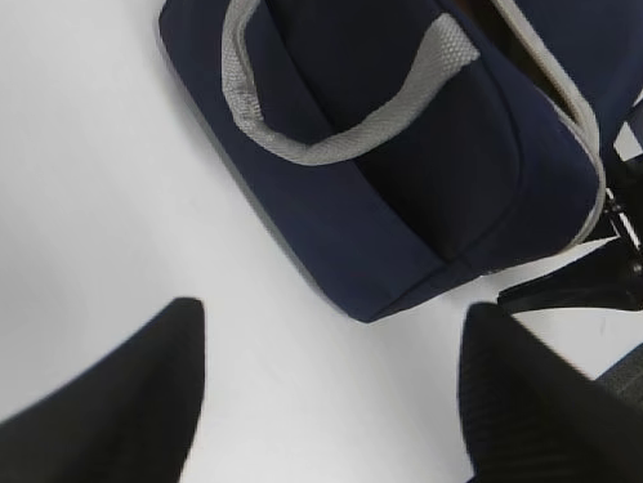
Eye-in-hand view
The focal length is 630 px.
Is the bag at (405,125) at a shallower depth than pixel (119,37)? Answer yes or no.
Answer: Yes.
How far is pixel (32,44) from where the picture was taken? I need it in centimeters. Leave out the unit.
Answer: 42.1
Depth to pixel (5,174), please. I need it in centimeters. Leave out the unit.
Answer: 39.4
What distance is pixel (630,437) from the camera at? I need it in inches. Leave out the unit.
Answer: 3.0
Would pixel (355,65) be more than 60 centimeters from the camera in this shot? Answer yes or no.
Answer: No.
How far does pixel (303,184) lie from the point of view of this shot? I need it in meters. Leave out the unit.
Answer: 0.353
